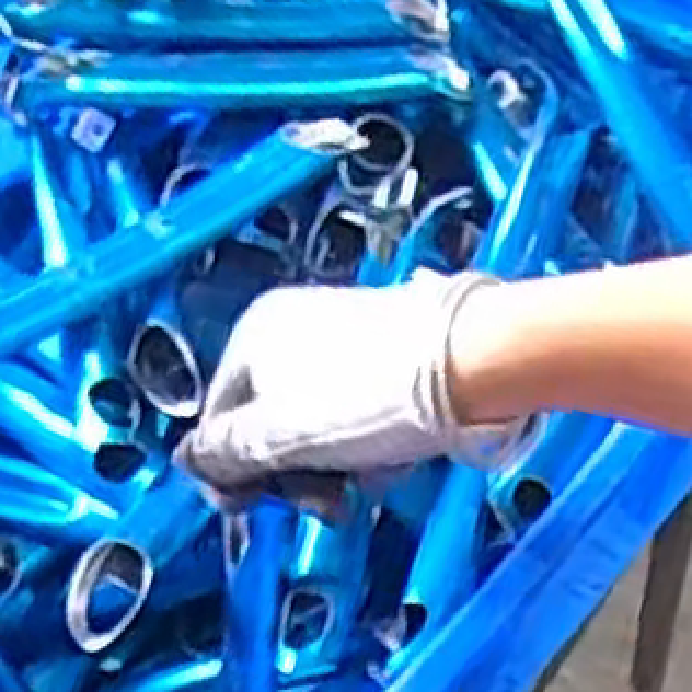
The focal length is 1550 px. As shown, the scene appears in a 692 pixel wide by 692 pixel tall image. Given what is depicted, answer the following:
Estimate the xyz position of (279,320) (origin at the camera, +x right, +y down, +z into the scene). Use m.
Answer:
(-0.022, -0.008, 0.516)

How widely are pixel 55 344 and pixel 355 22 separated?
7.98 inches

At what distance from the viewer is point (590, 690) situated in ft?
4.687

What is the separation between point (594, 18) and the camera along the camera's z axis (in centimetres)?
75.0

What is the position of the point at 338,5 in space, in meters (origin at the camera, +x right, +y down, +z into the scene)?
(-0.004, -0.153, 0.707)

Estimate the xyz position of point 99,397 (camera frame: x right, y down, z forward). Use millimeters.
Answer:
(-98, 21, 615)

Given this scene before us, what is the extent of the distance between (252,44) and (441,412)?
0.942 feet

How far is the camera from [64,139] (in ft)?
2.233

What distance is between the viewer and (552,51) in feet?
2.496

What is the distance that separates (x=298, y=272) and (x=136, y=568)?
0.539 ft

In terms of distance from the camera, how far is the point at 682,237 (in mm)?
708

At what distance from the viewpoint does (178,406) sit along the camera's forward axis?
61.3 centimetres

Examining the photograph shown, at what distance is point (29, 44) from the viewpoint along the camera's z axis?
26.02 inches

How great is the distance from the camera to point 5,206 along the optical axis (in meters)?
0.728

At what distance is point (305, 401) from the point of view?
1.598 feet
